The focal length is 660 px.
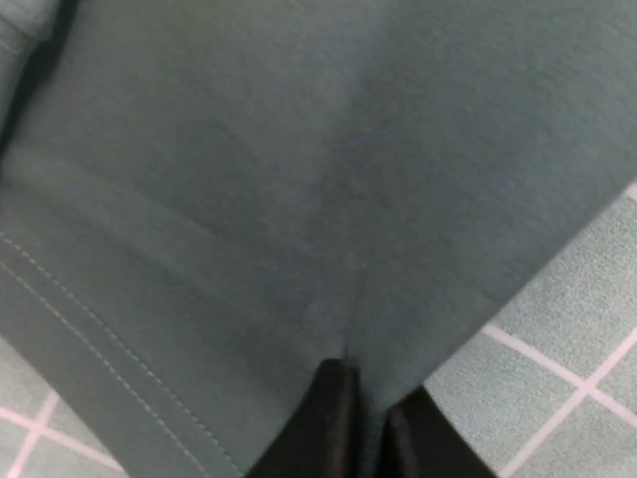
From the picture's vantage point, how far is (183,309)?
15.1 centimetres

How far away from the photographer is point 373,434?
98 mm

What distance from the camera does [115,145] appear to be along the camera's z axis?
147 mm

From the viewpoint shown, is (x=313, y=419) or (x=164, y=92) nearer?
(x=313, y=419)

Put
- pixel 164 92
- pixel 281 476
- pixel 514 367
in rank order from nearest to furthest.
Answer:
pixel 281 476 < pixel 164 92 < pixel 514 367

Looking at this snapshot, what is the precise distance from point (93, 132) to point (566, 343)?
0.122 metres

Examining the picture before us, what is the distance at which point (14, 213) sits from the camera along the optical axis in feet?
0.499

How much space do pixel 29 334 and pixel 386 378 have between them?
0.092 metres

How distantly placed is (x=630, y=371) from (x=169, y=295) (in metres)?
0.116

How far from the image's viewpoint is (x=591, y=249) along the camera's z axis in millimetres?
154

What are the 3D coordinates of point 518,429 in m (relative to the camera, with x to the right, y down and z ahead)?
(0.053, 0.051, 0.176)

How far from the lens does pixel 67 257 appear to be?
15.2 cm

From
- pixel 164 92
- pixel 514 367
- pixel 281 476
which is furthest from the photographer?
pixel 514 367

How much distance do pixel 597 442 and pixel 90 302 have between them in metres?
0.134

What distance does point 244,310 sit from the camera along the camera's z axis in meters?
0.151

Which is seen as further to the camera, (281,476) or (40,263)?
(40,263)

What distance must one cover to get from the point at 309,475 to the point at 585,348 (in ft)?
0.360

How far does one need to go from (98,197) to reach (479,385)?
10.4cm

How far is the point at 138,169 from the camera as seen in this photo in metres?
0.148

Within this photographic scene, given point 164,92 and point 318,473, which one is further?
point 164,92

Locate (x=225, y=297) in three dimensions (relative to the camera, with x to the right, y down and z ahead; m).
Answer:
(-0.021, 0.013, 0.151)

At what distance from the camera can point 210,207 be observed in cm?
14.7

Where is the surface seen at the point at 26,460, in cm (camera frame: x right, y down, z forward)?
(-8.1, 6.2, 18.9)
